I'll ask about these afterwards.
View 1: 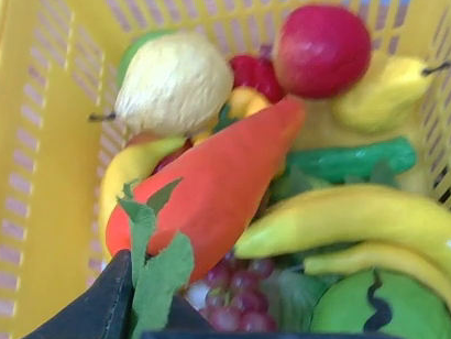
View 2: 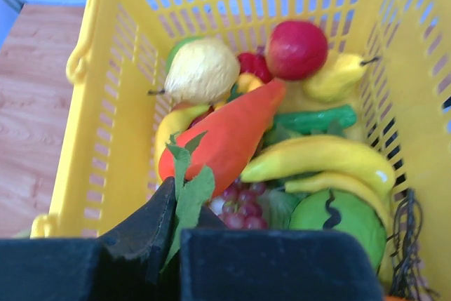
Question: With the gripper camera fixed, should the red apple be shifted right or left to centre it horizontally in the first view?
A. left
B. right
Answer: A. left

